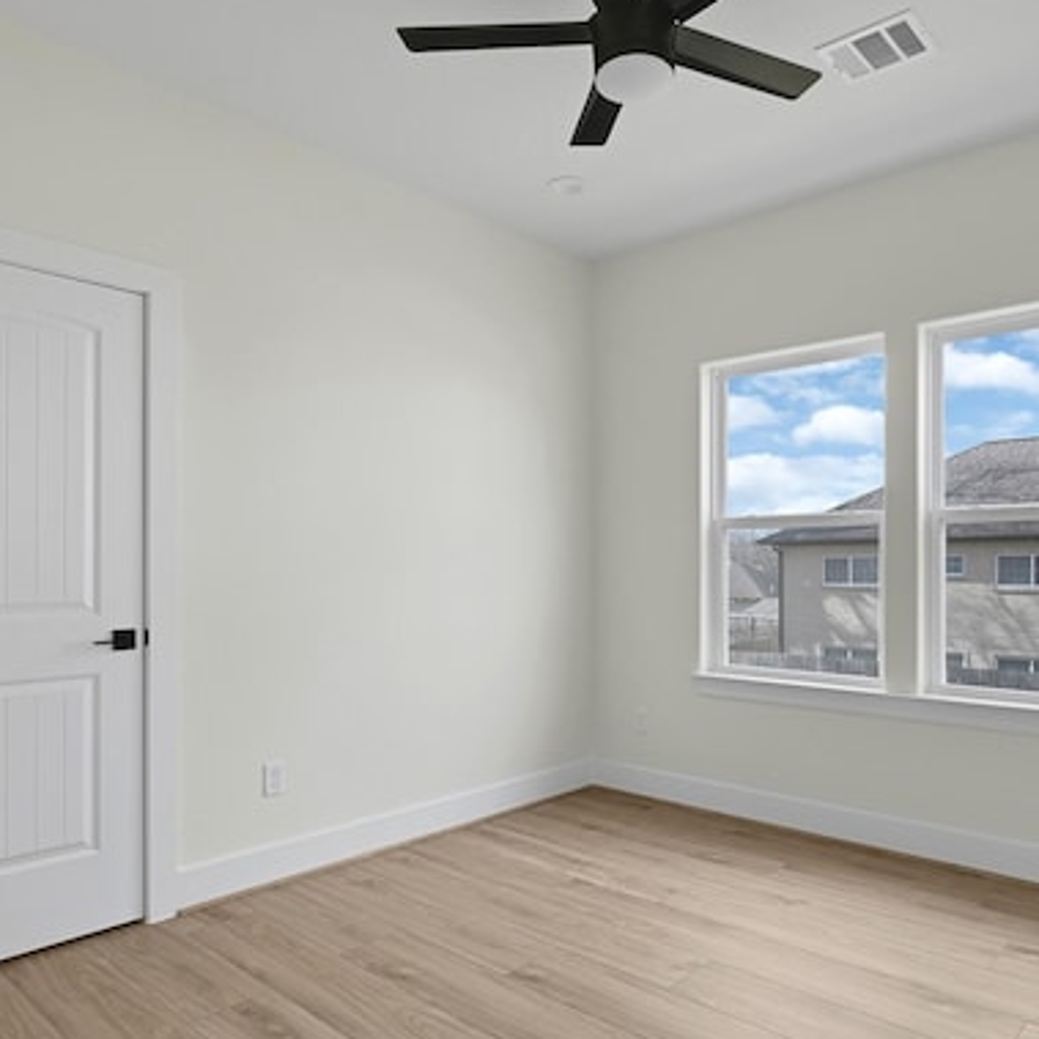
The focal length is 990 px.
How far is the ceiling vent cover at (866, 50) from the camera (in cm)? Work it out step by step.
Opposite edges: (828, 66), (921, 29)
Real span ≈ 31.6 cm
Span in pixels = √((921 − 828)² + (66 − 29)²) = 100 px
Depth = focal length × real span / span in pixels = 990 × 31.6 / 100 = 312.8 cm
